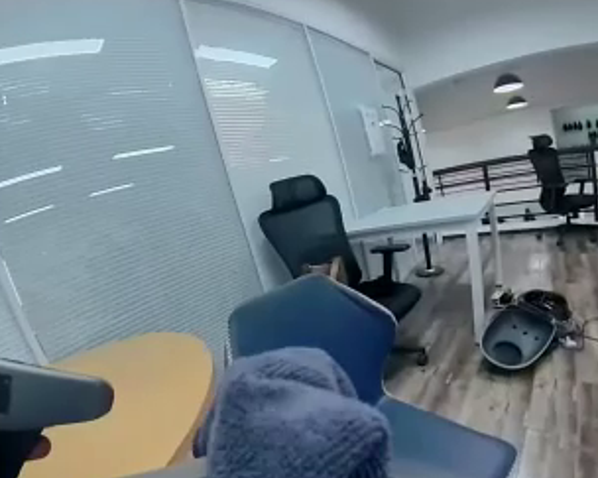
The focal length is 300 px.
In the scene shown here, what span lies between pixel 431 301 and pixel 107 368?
2.163 metres

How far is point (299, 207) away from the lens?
5.431 feet

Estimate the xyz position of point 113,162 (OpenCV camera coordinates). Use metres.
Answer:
(-0.742, -0.330, 1.097)

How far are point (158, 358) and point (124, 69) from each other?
124.4cm

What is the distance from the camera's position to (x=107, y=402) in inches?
5.29

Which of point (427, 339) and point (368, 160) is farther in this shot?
point (368, 160)

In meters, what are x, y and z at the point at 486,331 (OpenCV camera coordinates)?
(0.970, 0.445, 1.321)

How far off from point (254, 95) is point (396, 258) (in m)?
1.897

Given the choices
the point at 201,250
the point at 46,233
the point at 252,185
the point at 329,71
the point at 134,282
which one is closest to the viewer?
the point at 46,233

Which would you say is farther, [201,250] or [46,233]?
[201,250]

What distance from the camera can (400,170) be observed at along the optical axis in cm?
279.7

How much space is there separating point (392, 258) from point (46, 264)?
1563 mm

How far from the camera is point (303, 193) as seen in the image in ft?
5.458

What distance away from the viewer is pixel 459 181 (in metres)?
3.790

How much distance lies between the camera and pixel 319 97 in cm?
217.6

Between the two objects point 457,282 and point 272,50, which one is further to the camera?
point 457,282

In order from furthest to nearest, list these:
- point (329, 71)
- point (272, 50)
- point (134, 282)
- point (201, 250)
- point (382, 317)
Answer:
point (329, 71), point (272, 50), point (201, 250), point (134, 282), point (382, 317)

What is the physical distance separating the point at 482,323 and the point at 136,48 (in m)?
2.198

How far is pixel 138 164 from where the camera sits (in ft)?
3.856

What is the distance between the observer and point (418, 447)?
0.521m

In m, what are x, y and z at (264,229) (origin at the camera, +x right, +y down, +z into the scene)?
(-0.177, -0.052, 1.533)

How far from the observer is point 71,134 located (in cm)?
98.6

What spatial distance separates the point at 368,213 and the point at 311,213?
3.121ft
